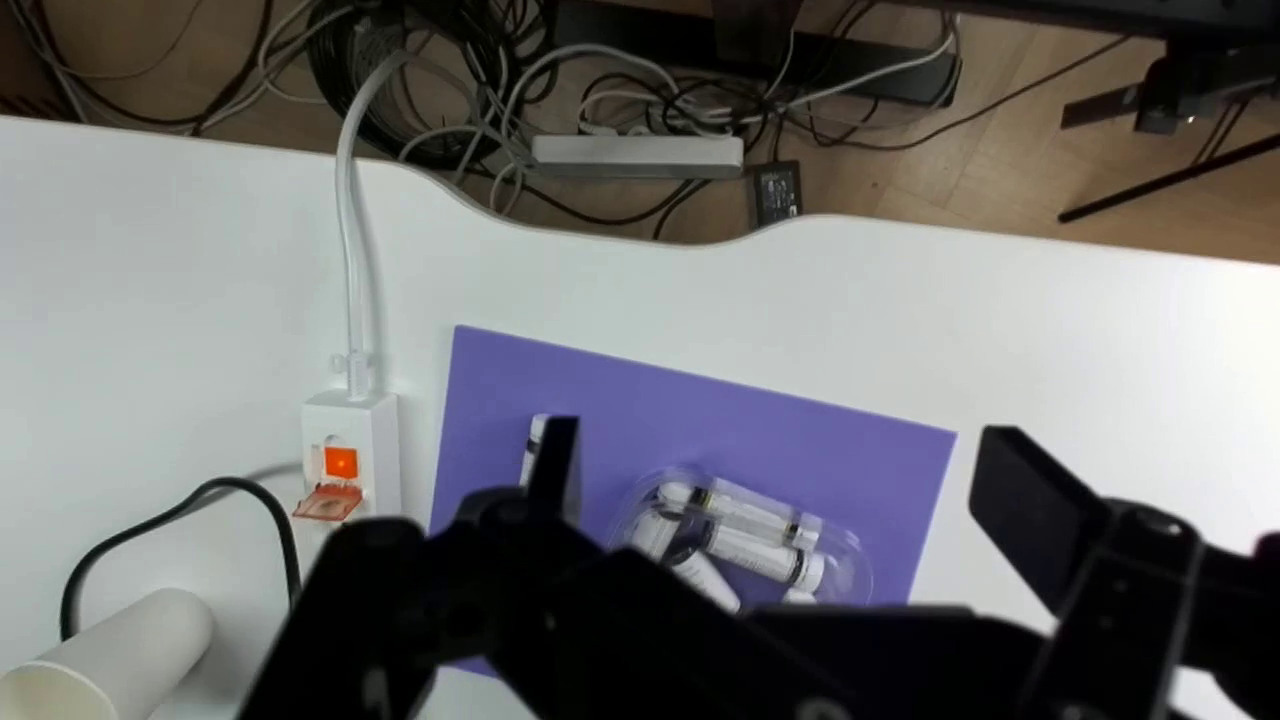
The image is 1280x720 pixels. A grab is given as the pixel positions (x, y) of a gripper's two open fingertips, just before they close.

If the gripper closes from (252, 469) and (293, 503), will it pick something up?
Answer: No

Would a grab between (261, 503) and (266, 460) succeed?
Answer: Yes

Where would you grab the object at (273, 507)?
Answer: [[259, 508], [273, 455]]

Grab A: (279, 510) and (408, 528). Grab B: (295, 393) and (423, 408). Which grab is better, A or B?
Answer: B

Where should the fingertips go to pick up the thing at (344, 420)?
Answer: [[296, 424], [424, 445]]

